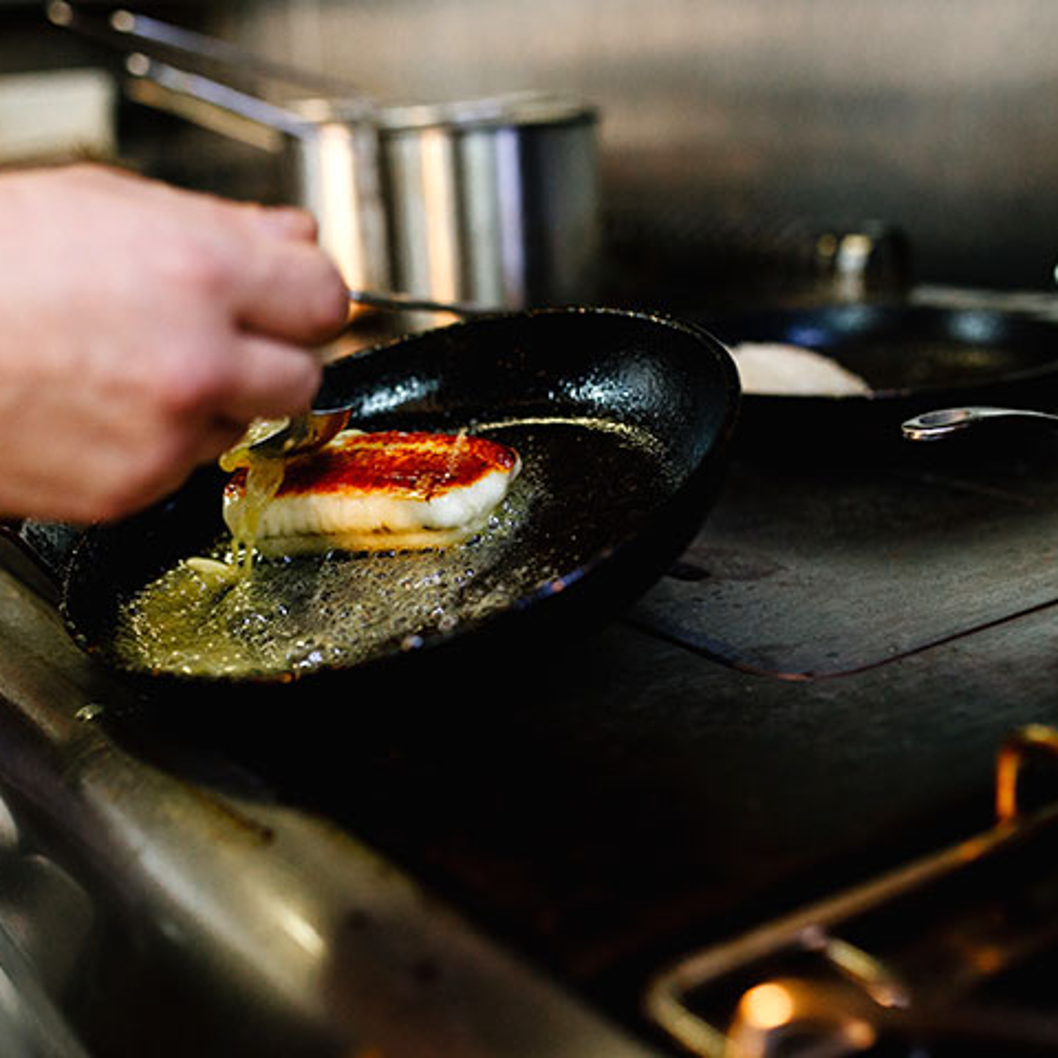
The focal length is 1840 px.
From where the picture was taken, the metal utensil seen at (x=422, y=305) is about 73.6 cm away.
Of the spot at (x=9, y=320) and the spot at (x=305, y=444), the one with the larger depth is the spot at (x=305, y=444).
The food in pan seen at (x=371, y=494) lies at a distance from the metal utensil seen at (x=422, y=305) of about 14.9 cm.
The food in pan seen at (x=371, y=494) lies at roughly 61.1 cm from the camera.
In this image, the depth of the spot at (x=1017, y=624) is roughly 58.1 cm.
Along the camera's viewing axis, the spot at (x=122, y=750) is 55.9 cm out.
